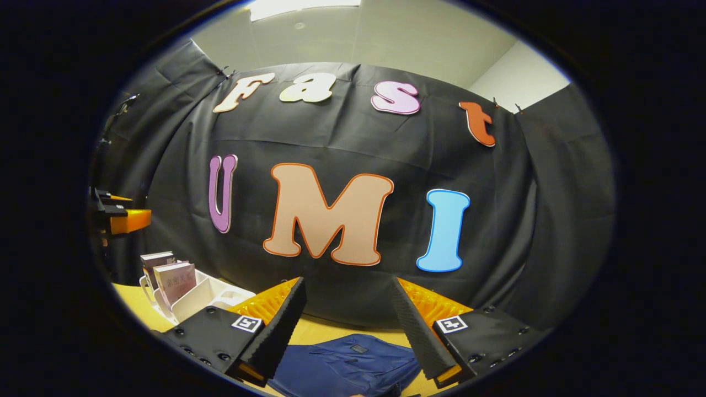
what is distance of the surface at 240,286 to the camera
No need to be exact.
approx. 50 cm
I'd like to know the distance between the surface at 213,239 and the surface at 437,267. No need to be exact.
approx. 80 cm
Kindly provide the distance between the surface at 471,103 and the surface at 335,176. No need to be exact.
approx. 69 cm
Depth estimate for the surface at 437,267, please. No need to be exact.
approx. 48 cm
